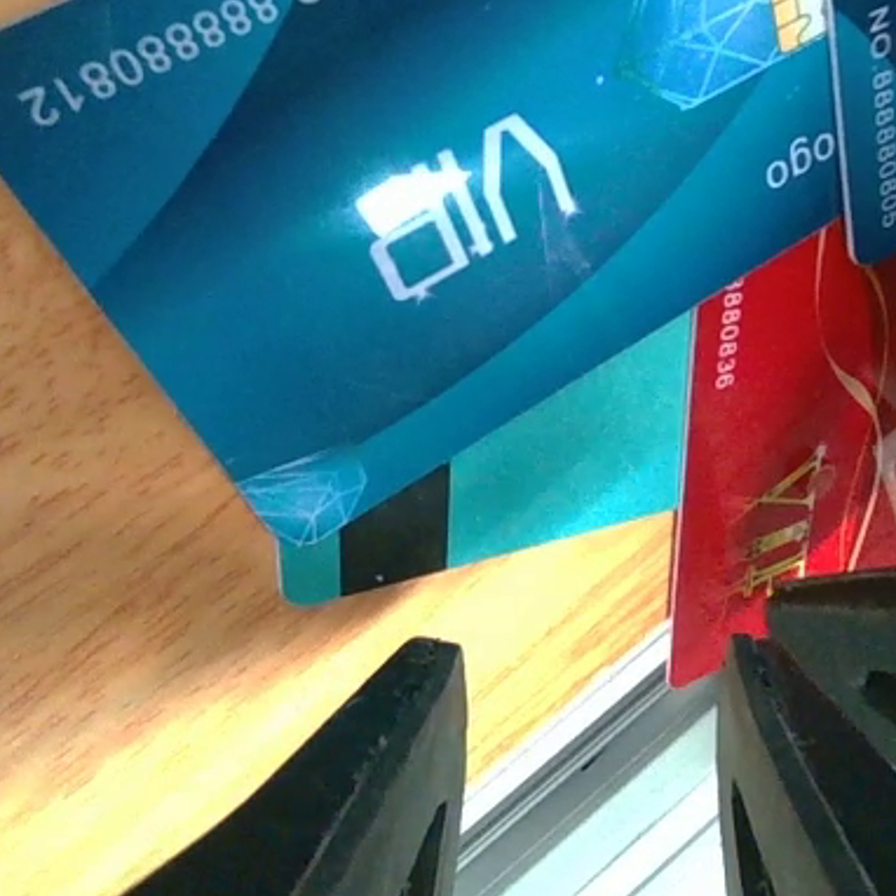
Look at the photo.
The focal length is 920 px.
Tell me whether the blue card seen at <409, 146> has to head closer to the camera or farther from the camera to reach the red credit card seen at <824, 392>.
Farther
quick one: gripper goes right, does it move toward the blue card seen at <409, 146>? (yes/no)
No
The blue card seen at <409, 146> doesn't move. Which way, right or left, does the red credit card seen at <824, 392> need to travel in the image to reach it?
Left
